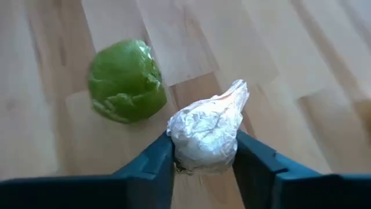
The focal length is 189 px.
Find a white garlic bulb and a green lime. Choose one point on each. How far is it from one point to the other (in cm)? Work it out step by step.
White garlic bulb: pixel (206, 134), depth ≈ 8.8 cm
Green lime: pixel (124, 81), depth ≈ 10.1 cm
Offset in the image plane ≈ 5.0 cm
Depth offset = 10.1 − 8.8 = 1.3 cm
Total distance = √(offset in the image plane² + depth offset²) = √(5.0² + 1.3²) = 5.2 cm
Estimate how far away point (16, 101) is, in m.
0.135
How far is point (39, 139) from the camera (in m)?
0.129
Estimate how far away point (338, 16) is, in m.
0.172
